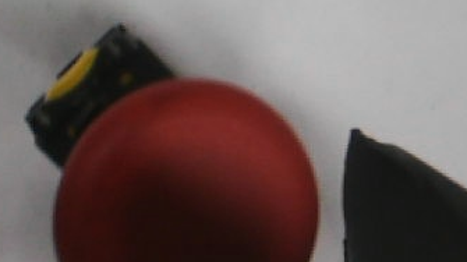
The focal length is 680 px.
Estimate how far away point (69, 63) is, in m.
0.166
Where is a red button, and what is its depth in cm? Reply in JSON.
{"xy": [187, 205], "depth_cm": 9.5}
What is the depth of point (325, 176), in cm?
18.1
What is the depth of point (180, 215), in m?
0.095
